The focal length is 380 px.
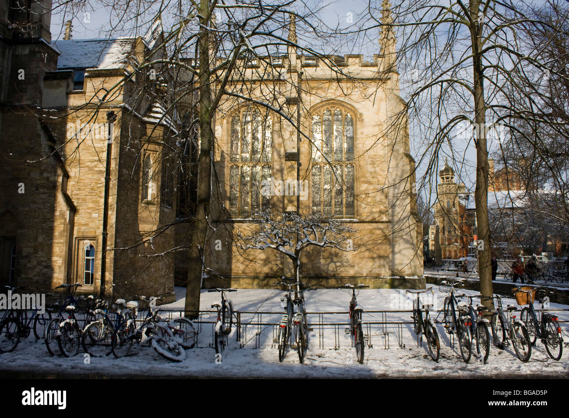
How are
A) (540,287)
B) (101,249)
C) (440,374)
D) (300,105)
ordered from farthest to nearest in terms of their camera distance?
(300,105), (101,249), (540,287), (440,374)

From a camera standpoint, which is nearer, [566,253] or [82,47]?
[82,47]

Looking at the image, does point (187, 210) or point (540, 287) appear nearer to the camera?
point (540, 287)

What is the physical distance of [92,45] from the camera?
16.9 meters

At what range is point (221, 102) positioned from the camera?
56.8 feet

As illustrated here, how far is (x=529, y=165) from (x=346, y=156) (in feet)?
38.8

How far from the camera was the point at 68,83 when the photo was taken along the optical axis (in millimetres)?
13031

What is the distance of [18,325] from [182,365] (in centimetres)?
388

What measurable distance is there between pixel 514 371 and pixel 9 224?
582 inches

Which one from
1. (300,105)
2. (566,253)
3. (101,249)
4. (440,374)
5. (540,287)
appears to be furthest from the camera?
(566,253)

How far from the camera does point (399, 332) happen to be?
7801mm

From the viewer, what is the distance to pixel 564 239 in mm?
21906

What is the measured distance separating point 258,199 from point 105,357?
41.3ft

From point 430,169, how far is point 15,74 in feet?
46.4

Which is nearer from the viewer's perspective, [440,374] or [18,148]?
[440,374]

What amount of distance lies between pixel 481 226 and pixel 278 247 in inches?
335

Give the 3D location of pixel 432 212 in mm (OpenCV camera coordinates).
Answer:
(3107, 78, 7867)

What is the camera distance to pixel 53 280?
12.0 meters

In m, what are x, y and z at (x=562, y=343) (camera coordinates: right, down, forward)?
(4.88, 2.35, 6.59)

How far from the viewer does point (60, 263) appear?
11984mm

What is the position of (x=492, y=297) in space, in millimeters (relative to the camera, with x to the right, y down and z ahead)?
(4219, 1806, 7605)

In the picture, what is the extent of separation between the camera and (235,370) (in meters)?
6.10

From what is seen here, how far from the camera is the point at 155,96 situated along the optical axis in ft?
31.3
